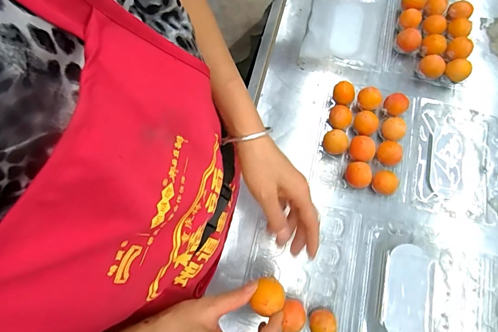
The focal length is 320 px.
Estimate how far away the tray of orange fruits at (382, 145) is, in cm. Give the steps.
Edge pixels: (324, 136), (490, 178)
Actual size ≈ 29.9 cm
Size in the image = √((490 - 324)² + (178 - 136)²) = 171 px
Depth = focal length · actual size / size in the image = 320 · 29.9 / 171 = 56.0 cm
